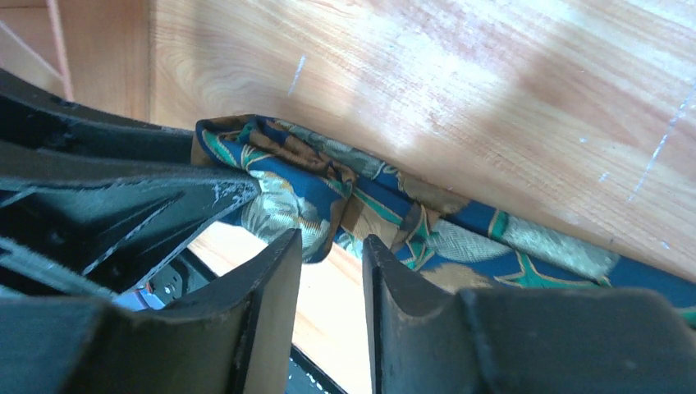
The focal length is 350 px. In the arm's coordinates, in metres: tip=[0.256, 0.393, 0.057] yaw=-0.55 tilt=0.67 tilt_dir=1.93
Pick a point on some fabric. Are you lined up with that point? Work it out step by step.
Fabric: at (336, 194)
Where the gripper would land if lowered vertically: (359, 212)
Offset right in the image ≈ -0.006 m
Offset up in the image ≈ 0.012 m
Image right, in the arm's axes = (cos(yaw), sin(yaw)) = (cos(-0.55), sin(-0.55)) = (0.853, -0.523)
Image up, in the arm's axes = (-sin(yaw), cos(yaw)) = (0.523, 0.853)
Move = offset right * image right + offset up * image up = -0.006 * (0.853, -0.523) + 0.012 * (0.523, 0.853) = (0.001, 0.013) m
Goal = tip + move = (0.256, 0.393) + (0.001, 0.013) = (0.257, 0.406) m
Length of the move = sqrt(0.001^2 + 0.013^2) = 0.013 m
Lined up (within 0.02 m)? 0.013 < 0.02, so yes
